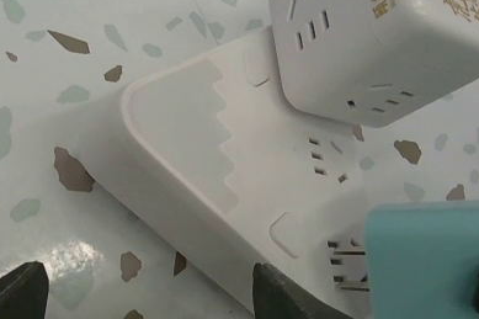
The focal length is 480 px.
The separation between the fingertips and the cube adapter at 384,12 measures 10.5 cm.
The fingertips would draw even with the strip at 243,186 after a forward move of 2.7 cm.
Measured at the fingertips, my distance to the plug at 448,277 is 8.6 cm.
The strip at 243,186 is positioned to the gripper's right.
